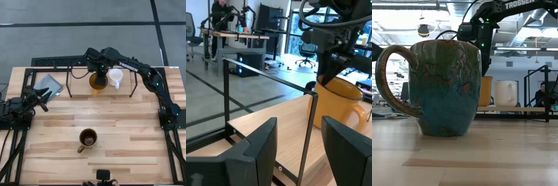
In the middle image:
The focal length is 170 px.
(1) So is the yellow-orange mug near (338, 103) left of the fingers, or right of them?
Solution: right
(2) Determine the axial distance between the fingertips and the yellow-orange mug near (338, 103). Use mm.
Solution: 218 millimeters
